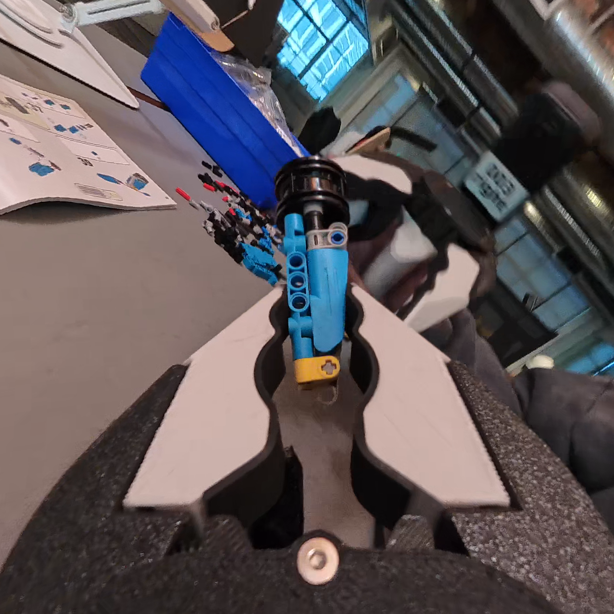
Quick one: depth of pixel <17, 368>?
[A] 402 mm
[B] 154 mm
[C] 648 mm
[D] 249 mm
[B]
Tell which is farther away: pixel <417, 575> or pixel <381, 313>.
[A] pixel <417, 575>
[B] pixel <381, 313>
[B]
Please tell me the depth of pixel <559, 403> as seen from the camera.
[A] 378 mm
[B] 2597 mm
[C] 1366 mm
[D] 719 mm
[A]
From where the camera stands, is pixel <57, 181> or pixel <14, 566> closer?
[A] pixel <57, 181>
[B] pixel <14, 566>
[B]
Compute the depth of pixel <277, 533> in camera coordinates.
[A] 40 mm
[B] 86 mm
[C] 186 mm
[C]
